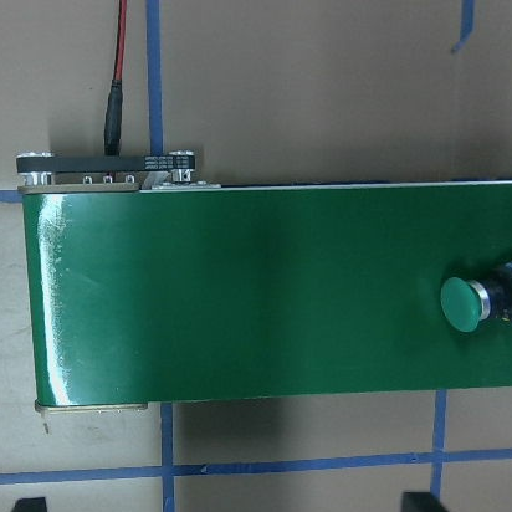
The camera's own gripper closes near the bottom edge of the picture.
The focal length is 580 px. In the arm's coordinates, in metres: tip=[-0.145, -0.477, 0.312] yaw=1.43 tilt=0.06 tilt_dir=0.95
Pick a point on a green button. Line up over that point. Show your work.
Green button: at (460, 301)
Where the gripper would land: (175, 332)
Offset right in the picture ~ 0.198 m
Offset up in the picture ~ 0.019 m
Picture right, in the arm's axes = (cos(yaw), sin(yaw)) = (cos(1.43), sin(1.43)) = (0.140, 0.990)
Picture up, in the arm's axes = (-sin(yaw), cos(yaw)) = (-0.990, 0.140)
Move = offset right * picture right + offset up * picture up = 0.198 * (0.140, 0.990) + 0.019 * (-0.990, 0.140) = (0.009, 0.199) m
Goal = tip + move = (-0.145, -0.477) + (0.009, 0.199) = (-0.136, -0.278) m
Length of the move = sqrt(0.009**2 + 0.199**2) = 0.199 m
Lined up before moving (within 0.02 m)? 0.199 >= 0.02, so no
